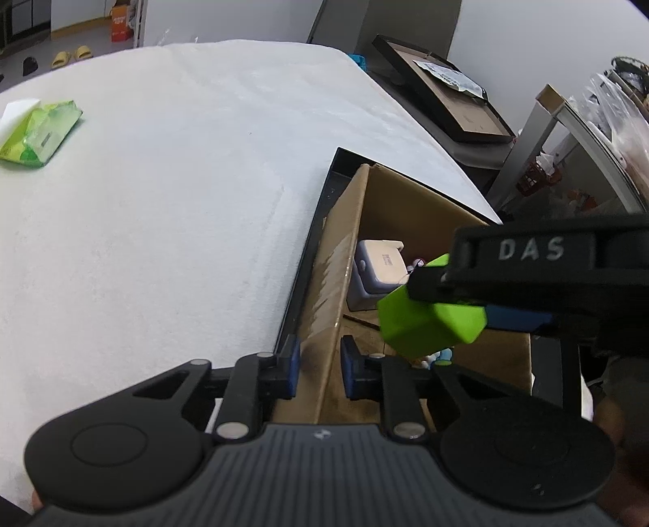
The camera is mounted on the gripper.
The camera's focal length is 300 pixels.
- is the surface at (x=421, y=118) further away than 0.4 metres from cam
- Yes.
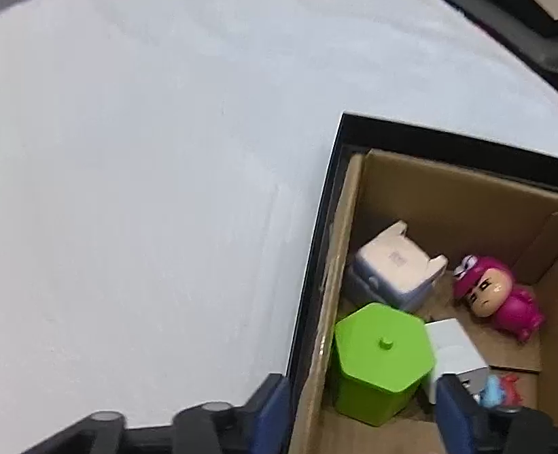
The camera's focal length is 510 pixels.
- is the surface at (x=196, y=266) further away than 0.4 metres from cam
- No.
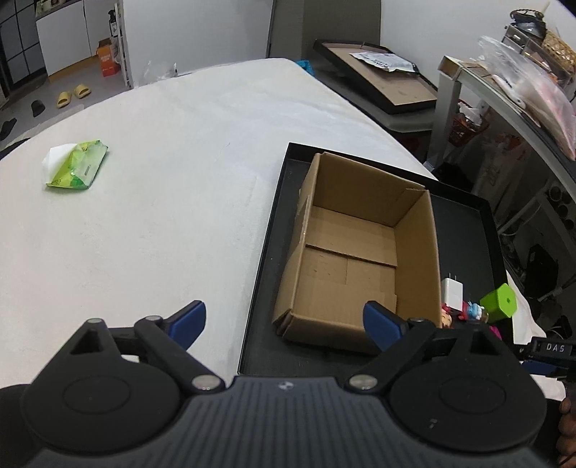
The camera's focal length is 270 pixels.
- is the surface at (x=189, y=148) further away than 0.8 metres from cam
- No.
